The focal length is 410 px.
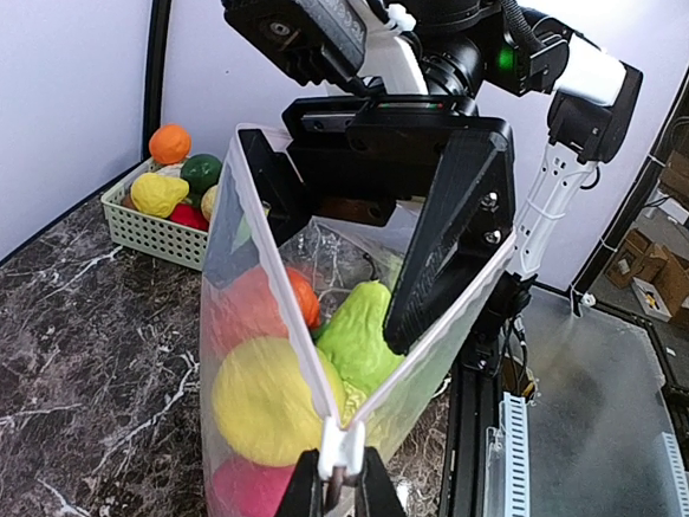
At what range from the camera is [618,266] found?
2571mm

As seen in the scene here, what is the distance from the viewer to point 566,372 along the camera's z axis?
620 millimetres

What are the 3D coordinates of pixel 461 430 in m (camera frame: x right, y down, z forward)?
(0.155, 0.226, 0.489)

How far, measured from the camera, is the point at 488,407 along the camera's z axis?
0.53m

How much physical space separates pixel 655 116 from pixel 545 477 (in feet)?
2.11

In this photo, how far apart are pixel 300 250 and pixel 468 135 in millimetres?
582

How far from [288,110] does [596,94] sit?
335mm

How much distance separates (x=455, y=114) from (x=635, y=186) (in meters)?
0.72

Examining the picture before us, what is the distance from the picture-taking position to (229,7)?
0.12 metres

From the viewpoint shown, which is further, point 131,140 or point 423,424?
point 131,140

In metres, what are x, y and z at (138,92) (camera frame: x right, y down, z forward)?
(-0.438, -0.353, 0.739)

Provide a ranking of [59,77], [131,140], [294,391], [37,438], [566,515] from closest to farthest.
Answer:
[294,391]
[37,438]
[566,515]
[59,77]
[131,140]

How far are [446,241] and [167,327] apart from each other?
0.47 meters

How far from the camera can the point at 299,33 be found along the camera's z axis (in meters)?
0.13

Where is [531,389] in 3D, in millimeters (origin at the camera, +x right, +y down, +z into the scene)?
(293, 205, 568)

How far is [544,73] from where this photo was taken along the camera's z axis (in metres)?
0.22

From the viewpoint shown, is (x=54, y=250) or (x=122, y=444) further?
(x=54, y=250)

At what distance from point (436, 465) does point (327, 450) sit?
0.43 meters

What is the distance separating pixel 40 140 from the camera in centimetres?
51.9

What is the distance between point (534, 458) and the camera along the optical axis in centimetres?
47.0

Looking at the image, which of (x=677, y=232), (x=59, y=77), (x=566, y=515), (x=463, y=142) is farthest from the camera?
(x=677, y=232)

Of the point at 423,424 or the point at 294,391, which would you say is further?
the point at 423,424

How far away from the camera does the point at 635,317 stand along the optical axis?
82.0 centimetres
